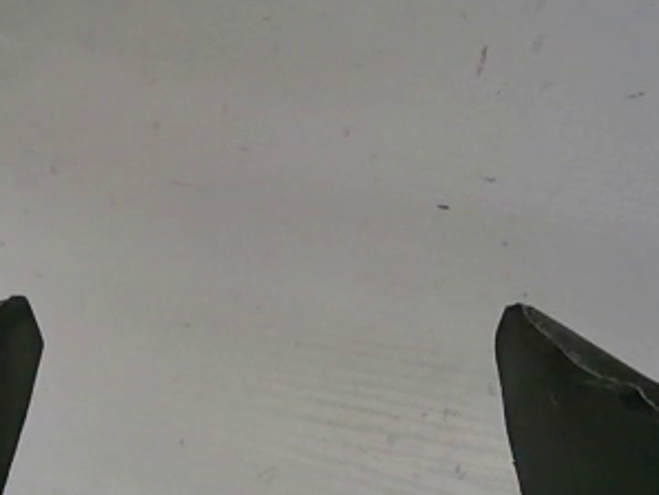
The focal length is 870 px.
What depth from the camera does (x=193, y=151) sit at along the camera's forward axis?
363 millimetres

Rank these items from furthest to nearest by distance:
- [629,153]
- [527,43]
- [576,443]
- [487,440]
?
[527,43] → [629,153] → [487,440] → [576,443]

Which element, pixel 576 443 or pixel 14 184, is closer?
pixel 576 443

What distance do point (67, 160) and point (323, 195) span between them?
4.45 inches

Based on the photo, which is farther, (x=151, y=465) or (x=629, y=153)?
(x=629, y=153)

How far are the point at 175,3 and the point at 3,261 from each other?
139 millimetres

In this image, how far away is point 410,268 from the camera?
335 mm

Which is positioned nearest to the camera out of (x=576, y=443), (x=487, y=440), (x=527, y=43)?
(x=576, y=443)

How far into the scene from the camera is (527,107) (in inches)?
13.95

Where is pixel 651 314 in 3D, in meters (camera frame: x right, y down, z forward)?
(0.117, 0.025, 0.320)

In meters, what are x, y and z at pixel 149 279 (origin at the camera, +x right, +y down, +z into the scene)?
(-0.072, 0.013, 0.345)

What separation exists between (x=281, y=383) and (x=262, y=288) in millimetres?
38

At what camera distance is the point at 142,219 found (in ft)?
1.162

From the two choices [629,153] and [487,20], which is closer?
[629,153]

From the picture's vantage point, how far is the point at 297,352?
32.9 centimetres

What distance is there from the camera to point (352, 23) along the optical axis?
0.377 metres

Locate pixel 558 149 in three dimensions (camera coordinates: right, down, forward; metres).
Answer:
(0.091, -0.039, 0.346)

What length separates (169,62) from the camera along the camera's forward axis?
0.380 metres

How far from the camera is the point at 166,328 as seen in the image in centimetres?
33.7

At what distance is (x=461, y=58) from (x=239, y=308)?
14.0 centimetres

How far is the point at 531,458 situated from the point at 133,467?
0.220 meters

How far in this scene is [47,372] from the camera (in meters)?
0.336

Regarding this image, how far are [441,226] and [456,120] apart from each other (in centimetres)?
4.7
